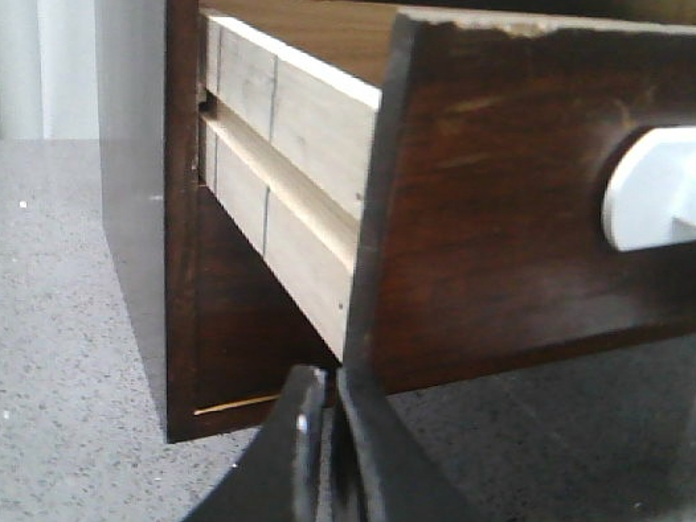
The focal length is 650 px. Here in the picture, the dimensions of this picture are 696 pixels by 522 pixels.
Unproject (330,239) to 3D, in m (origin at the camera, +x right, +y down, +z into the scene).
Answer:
(-0.004, -0.005, 0.154)

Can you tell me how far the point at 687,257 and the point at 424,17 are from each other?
9.8cm

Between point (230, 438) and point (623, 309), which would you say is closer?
point (623, 309)

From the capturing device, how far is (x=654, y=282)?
16.6 centimetres

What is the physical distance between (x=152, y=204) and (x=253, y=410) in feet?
0.332

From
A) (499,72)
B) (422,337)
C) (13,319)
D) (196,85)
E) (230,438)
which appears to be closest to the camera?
(499,72)

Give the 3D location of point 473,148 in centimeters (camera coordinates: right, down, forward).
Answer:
(2.4, -2.2, 12.7)

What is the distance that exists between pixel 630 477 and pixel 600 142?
20.6 cm

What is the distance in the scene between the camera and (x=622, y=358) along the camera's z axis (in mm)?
381

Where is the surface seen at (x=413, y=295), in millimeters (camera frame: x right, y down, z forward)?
(14, 7, 138)

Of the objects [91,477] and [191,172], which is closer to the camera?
[191,172]

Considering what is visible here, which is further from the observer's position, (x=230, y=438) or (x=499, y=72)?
(x=230, y=438)

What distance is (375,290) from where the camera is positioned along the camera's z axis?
0.442 feet

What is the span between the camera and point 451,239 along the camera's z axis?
135mm

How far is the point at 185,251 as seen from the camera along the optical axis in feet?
0.817

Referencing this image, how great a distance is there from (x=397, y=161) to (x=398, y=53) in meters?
0.020

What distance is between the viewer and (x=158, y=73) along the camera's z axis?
0.230 meters

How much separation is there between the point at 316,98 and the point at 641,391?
0.920ft

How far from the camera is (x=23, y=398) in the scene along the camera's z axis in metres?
0.300

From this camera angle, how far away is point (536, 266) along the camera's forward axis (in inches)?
5.80

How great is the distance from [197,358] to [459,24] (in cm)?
19.4

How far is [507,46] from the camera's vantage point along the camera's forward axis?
120 mm

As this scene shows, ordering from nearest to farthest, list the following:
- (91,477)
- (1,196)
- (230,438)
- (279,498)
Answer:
(279,498) < (91,477) < (230,438) < (1,196)
